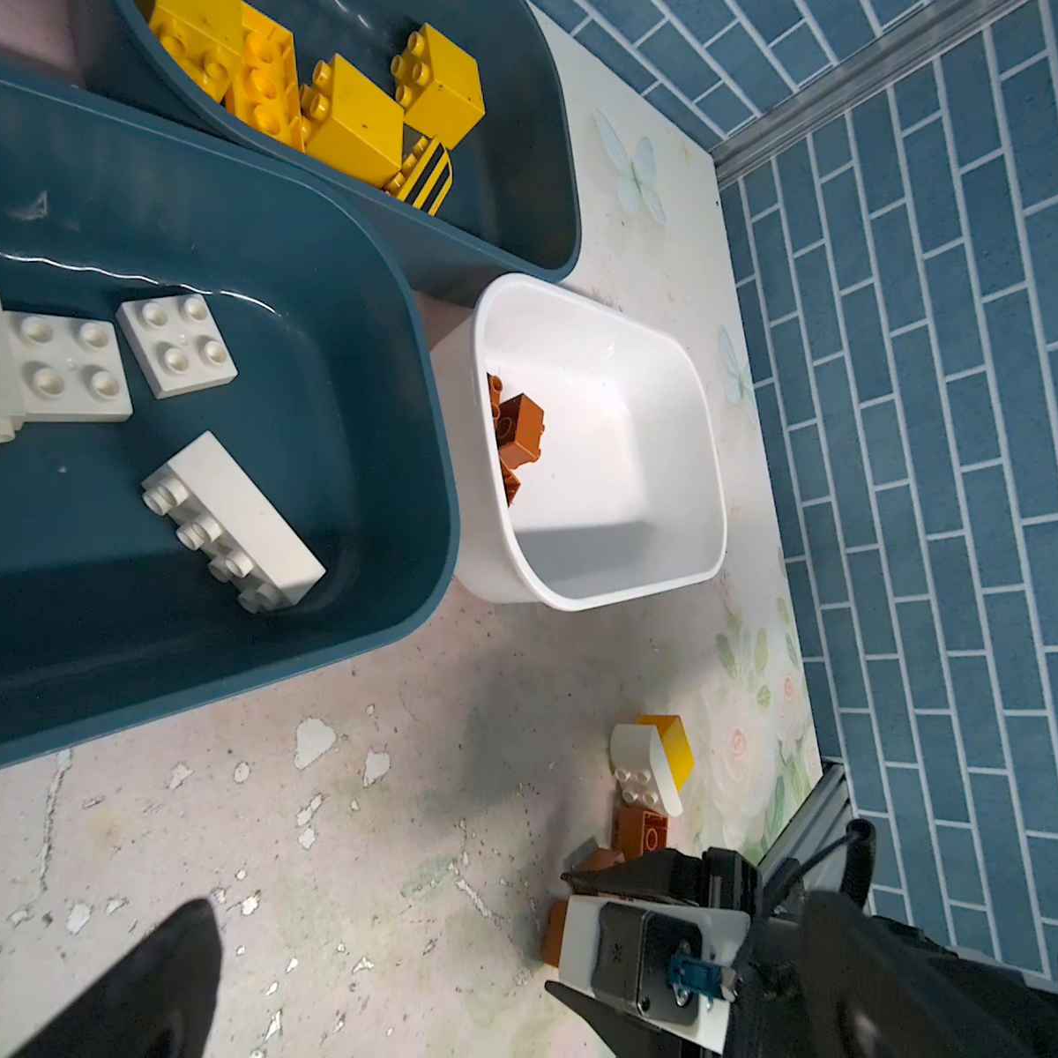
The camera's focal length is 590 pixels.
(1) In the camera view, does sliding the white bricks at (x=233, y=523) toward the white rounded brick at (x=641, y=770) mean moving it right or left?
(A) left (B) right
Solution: B
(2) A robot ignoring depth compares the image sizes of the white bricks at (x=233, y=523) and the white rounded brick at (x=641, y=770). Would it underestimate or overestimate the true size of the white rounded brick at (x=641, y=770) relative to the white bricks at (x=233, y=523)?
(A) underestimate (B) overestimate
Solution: A
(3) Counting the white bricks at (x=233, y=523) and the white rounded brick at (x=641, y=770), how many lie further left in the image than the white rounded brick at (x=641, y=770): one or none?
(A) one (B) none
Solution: A
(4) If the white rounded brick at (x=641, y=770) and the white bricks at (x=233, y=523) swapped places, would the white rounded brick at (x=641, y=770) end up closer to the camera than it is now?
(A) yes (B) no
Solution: A
